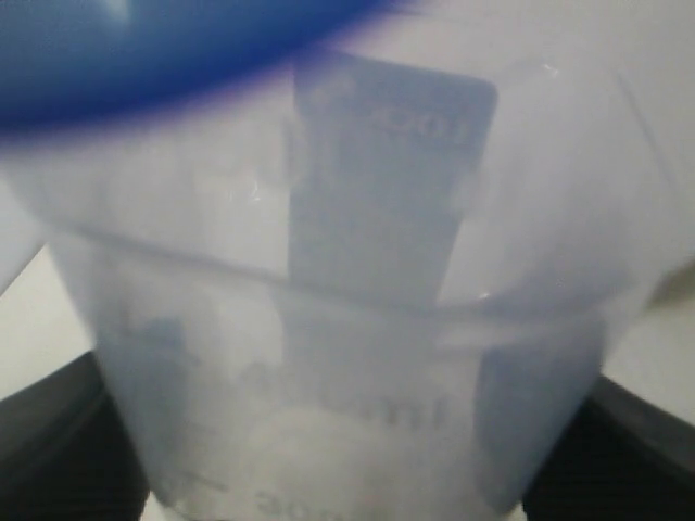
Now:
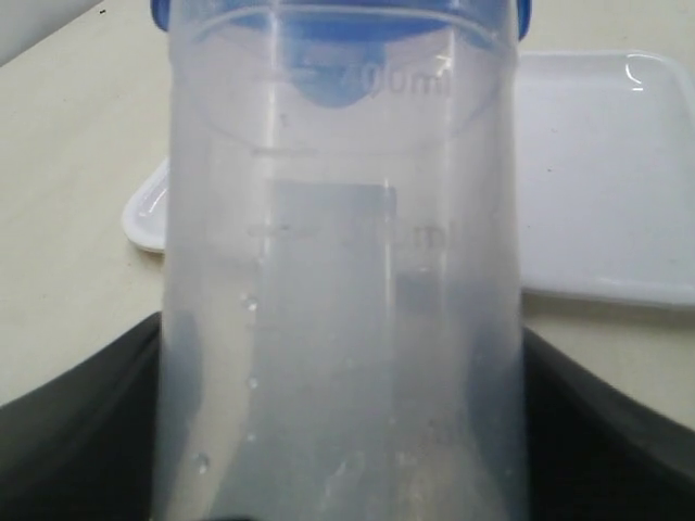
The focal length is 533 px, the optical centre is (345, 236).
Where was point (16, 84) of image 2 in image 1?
[29, 278]
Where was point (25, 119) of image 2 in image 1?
[38, 307]
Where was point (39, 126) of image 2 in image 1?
[50, 308]
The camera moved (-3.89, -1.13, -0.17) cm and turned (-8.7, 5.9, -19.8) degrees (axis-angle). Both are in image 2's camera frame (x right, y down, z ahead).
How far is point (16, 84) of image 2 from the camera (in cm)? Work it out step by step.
Same point in image 1: (29, 278)
Lens distortion: small
With the camera's turn undone = (29, 278) rotated by (8.7, -5.9, 19.8) degrees = (-36, 69)
Parallax in x = -36 - 16 = -52 px
Pixels from centre = -36 - 345 = -381 px
Depth = (focal length · move right - pixels from centre · move ahead) / parallax = (533 · (-3.89) - (-381) · (-0.17)) / (-52) = (-2073.37 - 64.77) / (-52) = -2138.14 / (-52) = 41.1 cm
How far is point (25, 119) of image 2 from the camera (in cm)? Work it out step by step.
Same point in image 1: (38, 307)
Lens distortion: small
With the camera's turn undone = (38, 307) rotated by (8.7, -5.9, 19.8) degrees = (-34, 103)
Parallax in x = -34 - 25 = -59 px
Pixels from centre = -34 - 345 = -379 px
Depth = (focal length · move right - pixels from centre · move ahead) / parallax = (533 · (-3.89) - (-379) · (-0.17)) / (-59) = (-2073.37 - 64.43) / (-59) = -2137.8 / (-59) = 36.2 cm
